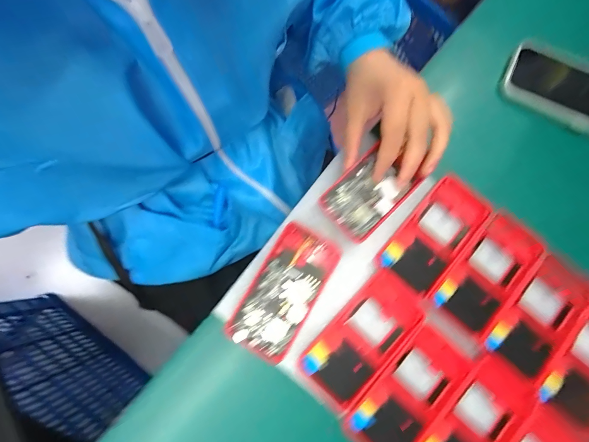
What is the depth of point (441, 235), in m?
0.307
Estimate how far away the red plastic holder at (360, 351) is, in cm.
29.5
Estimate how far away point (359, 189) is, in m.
0.304
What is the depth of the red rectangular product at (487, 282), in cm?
30.5
